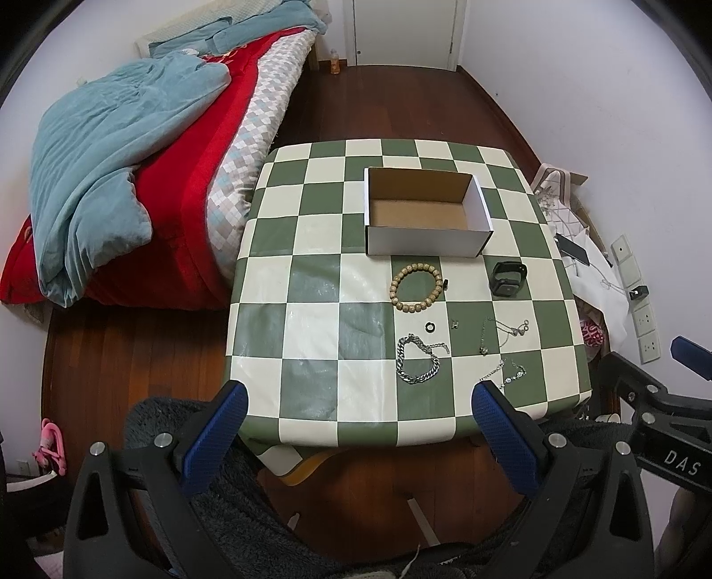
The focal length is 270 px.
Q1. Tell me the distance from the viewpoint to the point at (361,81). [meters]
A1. About 1.511 meters from the camera.

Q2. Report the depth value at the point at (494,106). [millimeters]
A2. I'd estimate 1303 millimeters.

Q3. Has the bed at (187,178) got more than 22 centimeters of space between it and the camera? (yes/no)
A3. Yes

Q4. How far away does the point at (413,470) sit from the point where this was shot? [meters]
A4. It's about 0.663 meters away.

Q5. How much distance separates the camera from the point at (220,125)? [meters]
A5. Close to 0.526 meters.

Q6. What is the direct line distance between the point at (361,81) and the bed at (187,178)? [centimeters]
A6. Around 176.6 centimeters.

